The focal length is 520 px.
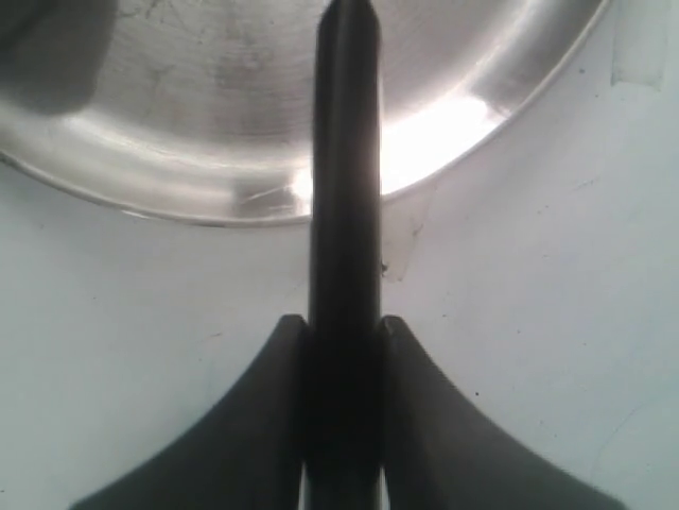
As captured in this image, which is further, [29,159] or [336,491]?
[29,159]

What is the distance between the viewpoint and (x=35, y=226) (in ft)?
0.583

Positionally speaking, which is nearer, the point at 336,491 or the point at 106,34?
the point at 336,491

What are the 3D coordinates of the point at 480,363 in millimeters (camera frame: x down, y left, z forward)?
(52, -56, 208)

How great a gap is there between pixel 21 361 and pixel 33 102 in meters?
0.093

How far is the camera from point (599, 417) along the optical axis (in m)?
0.220

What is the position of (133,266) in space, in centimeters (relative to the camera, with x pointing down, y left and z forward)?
(1.2, 7.2, 18.6)

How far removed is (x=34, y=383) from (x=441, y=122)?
0.174 m

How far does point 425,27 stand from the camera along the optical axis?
0.169 meters

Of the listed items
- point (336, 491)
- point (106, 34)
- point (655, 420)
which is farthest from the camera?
point (655, 420)

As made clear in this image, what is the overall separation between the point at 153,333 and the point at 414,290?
9.8 centimetres

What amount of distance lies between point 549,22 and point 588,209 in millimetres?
68

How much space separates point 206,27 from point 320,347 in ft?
0.364

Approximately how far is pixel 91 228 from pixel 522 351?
16.6 centimetres

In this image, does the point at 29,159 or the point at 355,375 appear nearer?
the point at 355,375

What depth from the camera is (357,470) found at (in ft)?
0.344

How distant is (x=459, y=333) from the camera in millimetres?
203

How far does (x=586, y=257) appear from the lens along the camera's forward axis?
0.199 metres

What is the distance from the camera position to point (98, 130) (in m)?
0.170

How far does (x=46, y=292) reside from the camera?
7.28 inches

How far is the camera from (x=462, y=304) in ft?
0.654

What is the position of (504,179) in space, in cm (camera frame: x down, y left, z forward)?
(-1.9, -5.9, 18.7)

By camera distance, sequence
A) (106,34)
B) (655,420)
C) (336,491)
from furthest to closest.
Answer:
(655,420) > (106,34) > (336,491)
